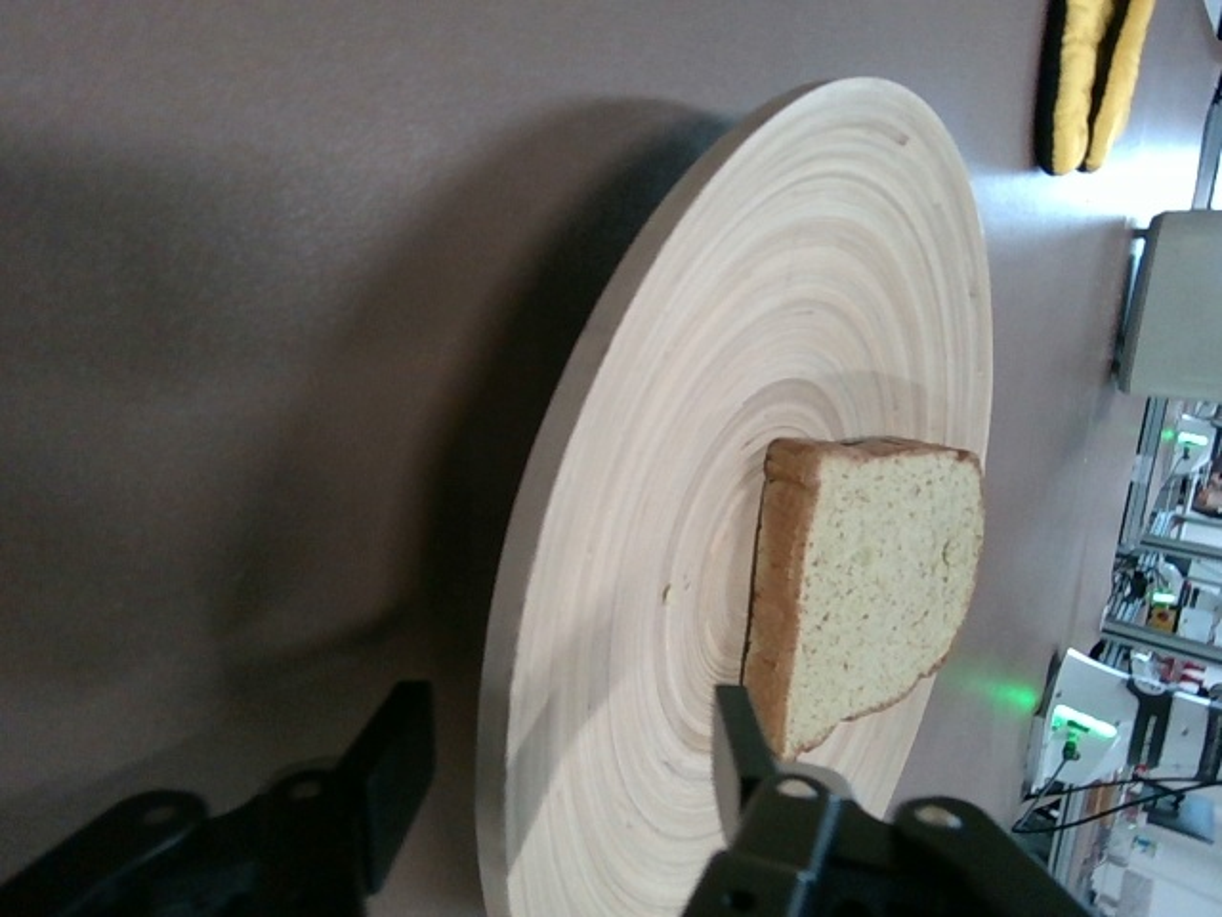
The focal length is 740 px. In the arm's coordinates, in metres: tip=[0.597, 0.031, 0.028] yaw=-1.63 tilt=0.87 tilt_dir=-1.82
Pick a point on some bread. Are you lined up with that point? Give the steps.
Bread: at (871, 524)
Where the gripper would land, going straight down: (559, 740)
Gap right in the image ≈ 0.156 m
Gap up in the image ≈ 0.012 m
Image right, in the arm's axes = (cos(yaw), sin(yaw)) = (cos(-1.63), sin(-1.63)) = (-0.059, -0.998)
Image up, in the arm's axes = (-sin(yaw), cos(yaw)) = (0.998, -0.059)
Move = gap right · image right + gap up · image up = 0.156 · (-0.059, -0.998) + 0.012 · (0.998, -0.059) = (0.003, -0.156) m
Target = tip + move = (0.597, 0.031) + (0.003, -0.156) = (0.600, -0.125) m
Length of the move = √(0.003² + (-0.156)²) = 0.156 m
Lined up (within 0.02 m)? 0.156 ≥ 0.02, so no
